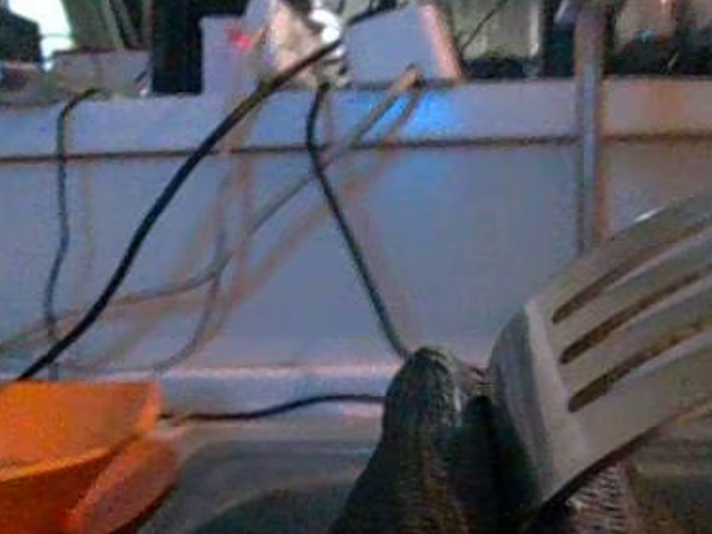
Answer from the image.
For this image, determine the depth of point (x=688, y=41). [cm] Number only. 30
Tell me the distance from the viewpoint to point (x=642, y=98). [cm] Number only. 48
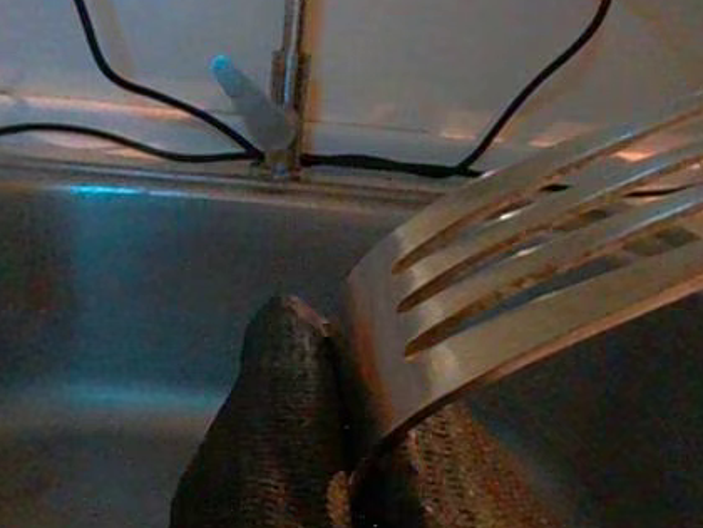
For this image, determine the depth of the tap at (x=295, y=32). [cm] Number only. 45
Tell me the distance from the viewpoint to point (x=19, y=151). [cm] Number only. 46
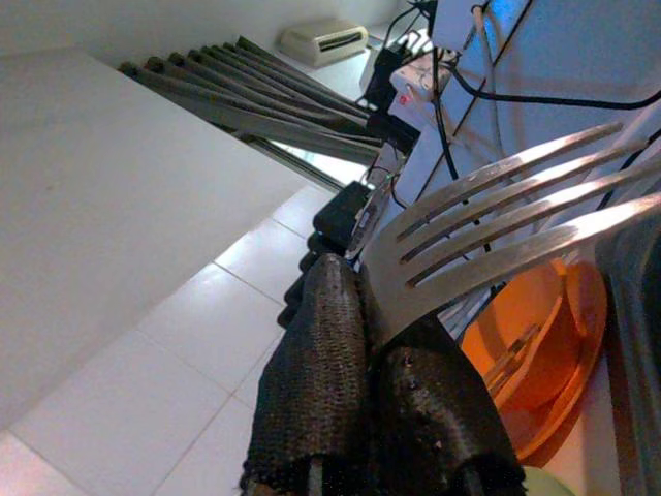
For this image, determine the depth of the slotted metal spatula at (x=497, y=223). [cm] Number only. 8
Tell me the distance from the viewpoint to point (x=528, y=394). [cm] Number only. 34
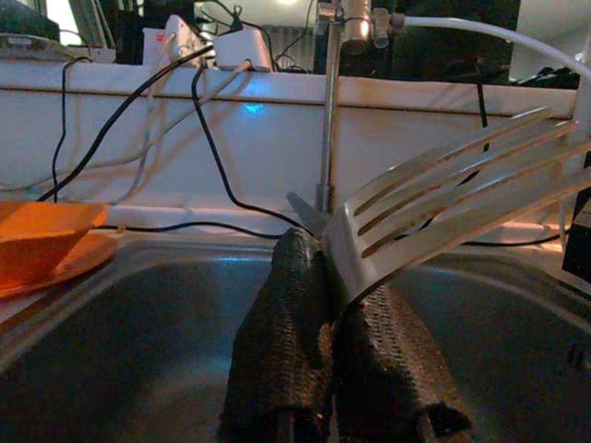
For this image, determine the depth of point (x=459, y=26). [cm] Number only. 29
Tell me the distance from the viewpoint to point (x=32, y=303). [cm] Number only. 31
